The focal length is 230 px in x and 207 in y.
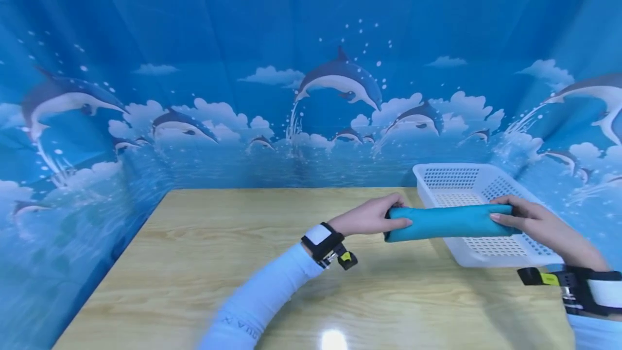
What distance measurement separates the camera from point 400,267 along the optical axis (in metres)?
0.528

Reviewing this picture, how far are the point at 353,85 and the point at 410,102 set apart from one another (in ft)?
0.496

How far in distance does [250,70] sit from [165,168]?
431mm

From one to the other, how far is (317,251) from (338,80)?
0.377 m

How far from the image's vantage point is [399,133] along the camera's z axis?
60.1cm

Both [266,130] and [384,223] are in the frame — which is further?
[266,130]

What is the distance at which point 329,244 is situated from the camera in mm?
367

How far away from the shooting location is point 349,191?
738 mm

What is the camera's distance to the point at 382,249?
1.895 ft

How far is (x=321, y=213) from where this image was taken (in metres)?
0.655

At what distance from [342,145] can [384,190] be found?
251mm

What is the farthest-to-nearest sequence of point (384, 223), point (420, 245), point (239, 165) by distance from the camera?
point (239, 165)
point (420, 245)
point (384, 223)

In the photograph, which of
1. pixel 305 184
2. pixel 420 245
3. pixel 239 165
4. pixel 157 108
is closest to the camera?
pixel 157 108

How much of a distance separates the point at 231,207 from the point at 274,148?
0.242 meters

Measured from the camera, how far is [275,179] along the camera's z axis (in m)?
0.732

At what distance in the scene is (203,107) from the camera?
1.723 ft

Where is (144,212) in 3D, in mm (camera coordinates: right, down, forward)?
(-502, 125, 692)

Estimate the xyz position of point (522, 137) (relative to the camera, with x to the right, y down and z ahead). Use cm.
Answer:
(54.9, -10.8, 60.1)

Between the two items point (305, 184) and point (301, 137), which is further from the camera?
point (305, 184)

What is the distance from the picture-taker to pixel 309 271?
0.357 m

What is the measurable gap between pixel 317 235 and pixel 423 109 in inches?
16.80

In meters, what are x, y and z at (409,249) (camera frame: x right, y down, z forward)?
(0.242, 0.205, 0.573)
